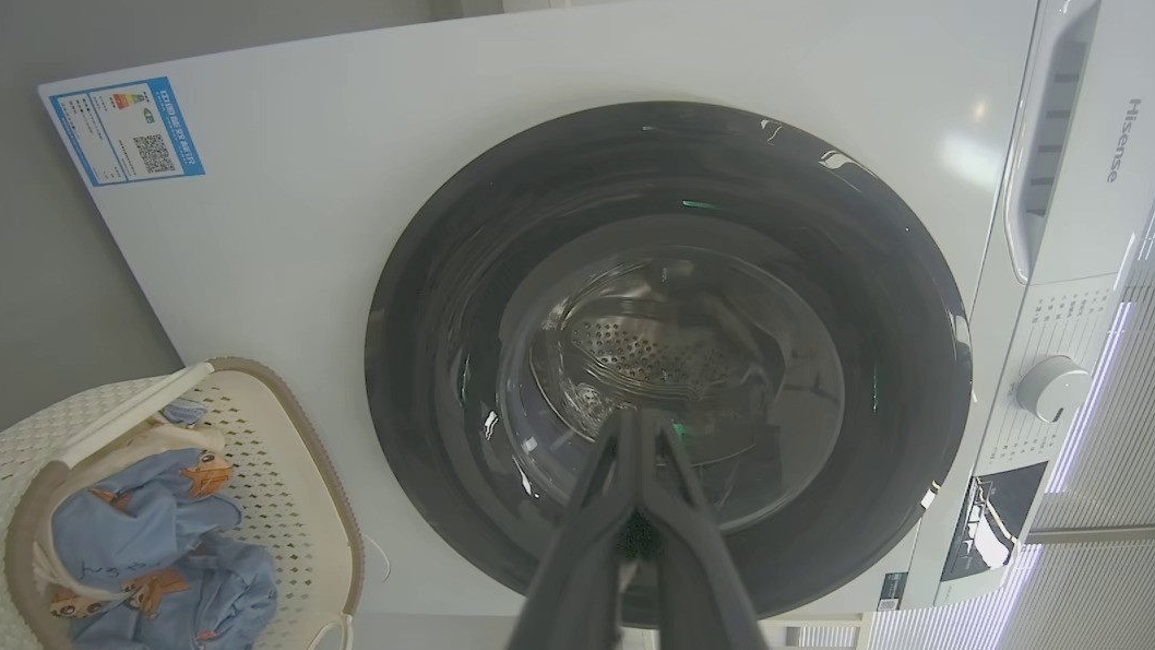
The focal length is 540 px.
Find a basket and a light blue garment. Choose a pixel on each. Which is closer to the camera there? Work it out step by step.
Basket: pixel (299, 521), depth ≈ 52.7 cm
Light blue garment: pixel (120, 540), depth ≈ 34.7 cm
Depths: 34.7 < 52.7
Closer to the camera: light blue garment
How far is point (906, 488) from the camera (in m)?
0.46
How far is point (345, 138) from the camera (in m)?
0.37
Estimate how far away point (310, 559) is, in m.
0.54
